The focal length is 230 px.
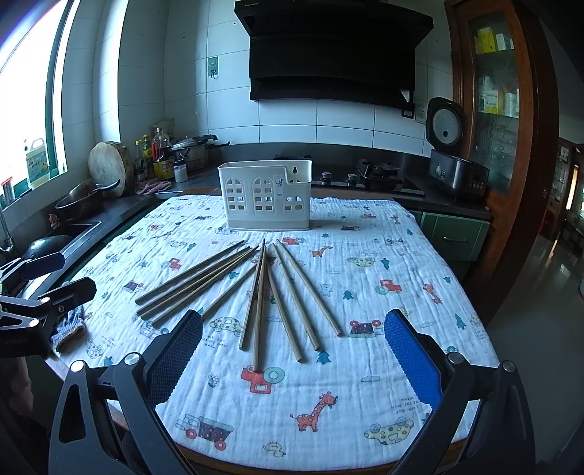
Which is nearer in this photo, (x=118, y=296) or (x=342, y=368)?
(x=342, y=368)

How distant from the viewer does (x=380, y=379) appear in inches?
7.86

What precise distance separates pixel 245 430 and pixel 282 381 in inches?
2.64

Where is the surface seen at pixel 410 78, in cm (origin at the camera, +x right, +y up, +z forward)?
(64.6, 92.0, 81.6)

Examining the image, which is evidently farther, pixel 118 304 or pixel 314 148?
pixel 314 148

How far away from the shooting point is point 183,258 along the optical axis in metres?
0.400

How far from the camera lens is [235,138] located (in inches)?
47.63

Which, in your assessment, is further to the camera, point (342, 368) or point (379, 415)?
point (342, 368)

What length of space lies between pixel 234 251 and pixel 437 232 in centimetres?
80.2

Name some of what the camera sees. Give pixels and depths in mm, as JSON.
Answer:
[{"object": "long brown wooden chopsticks", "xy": [260, 303], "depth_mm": 292}, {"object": "gas hob", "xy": [376, 175], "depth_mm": 949}]

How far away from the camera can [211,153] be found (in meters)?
1.237

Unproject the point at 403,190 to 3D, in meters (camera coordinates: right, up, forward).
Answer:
(0.482, 0.252, 0.855)

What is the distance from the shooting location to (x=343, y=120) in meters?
1.092

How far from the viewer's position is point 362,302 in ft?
0.997

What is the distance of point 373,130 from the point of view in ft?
3.597

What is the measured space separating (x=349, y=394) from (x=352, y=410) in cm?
2.0

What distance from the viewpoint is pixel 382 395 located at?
0.183 meters

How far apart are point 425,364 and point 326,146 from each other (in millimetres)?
1269
